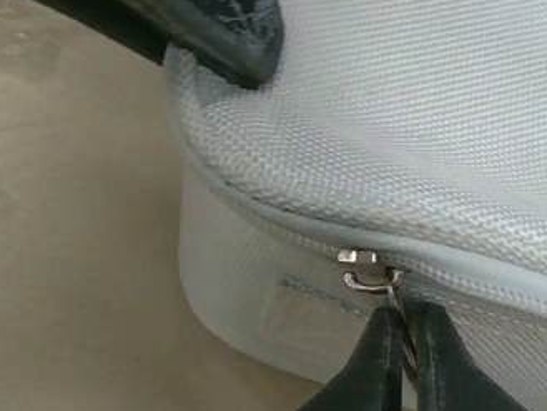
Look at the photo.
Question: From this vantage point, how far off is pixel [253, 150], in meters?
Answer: roughly 0.136 meters

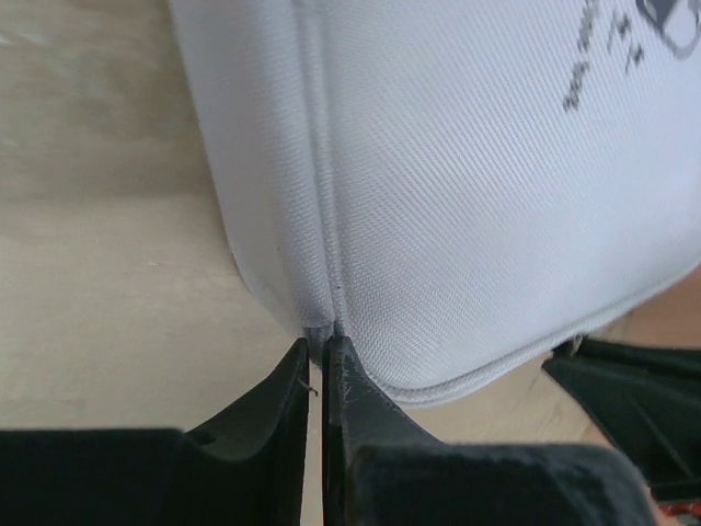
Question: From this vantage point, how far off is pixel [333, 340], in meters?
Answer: roughly 0.140 meters

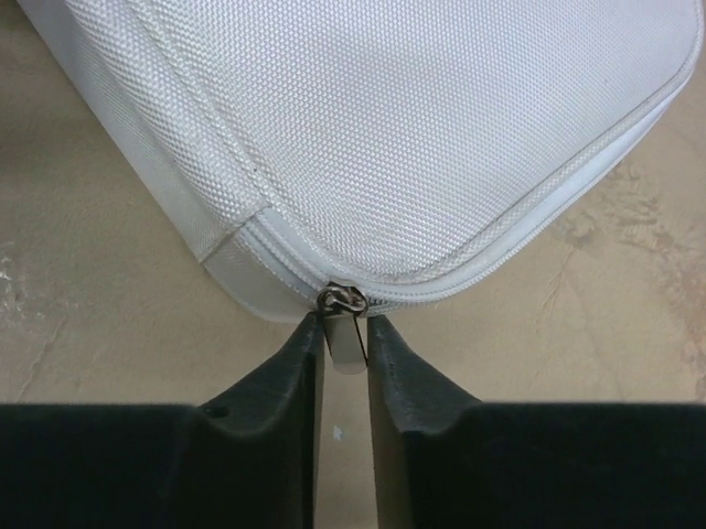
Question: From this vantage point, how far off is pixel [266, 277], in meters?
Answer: roughly 0.140 meters

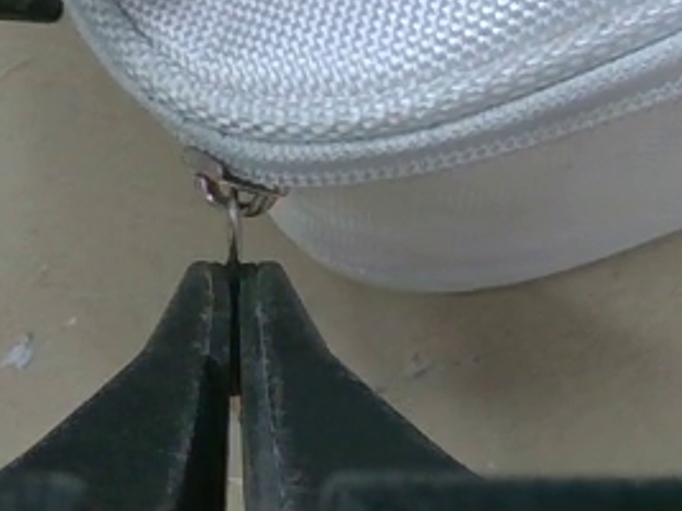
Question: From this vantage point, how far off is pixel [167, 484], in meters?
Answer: roughly 0.078 meters

